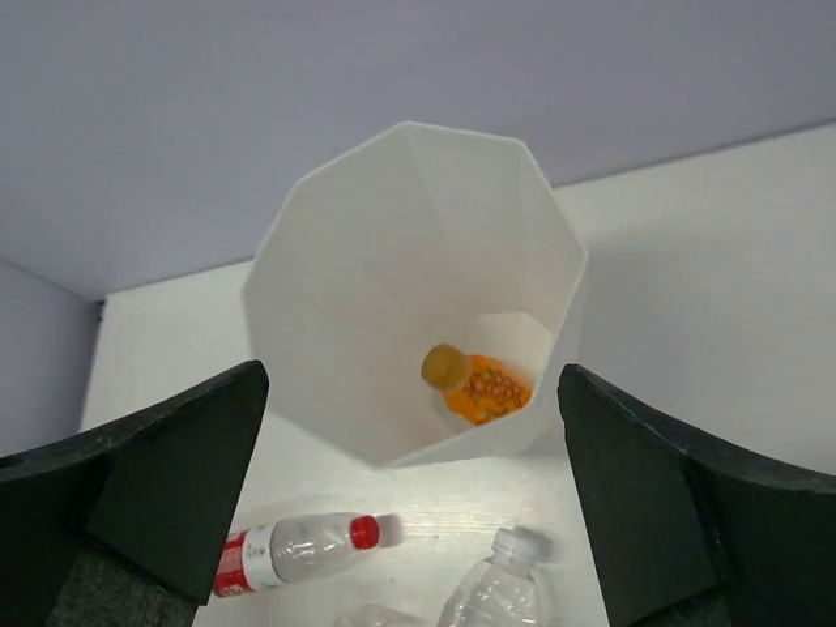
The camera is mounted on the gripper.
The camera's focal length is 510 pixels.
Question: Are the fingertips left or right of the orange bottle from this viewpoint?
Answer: left

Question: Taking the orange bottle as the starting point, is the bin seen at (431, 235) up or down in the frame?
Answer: up

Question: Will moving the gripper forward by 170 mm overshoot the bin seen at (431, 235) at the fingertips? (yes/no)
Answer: no

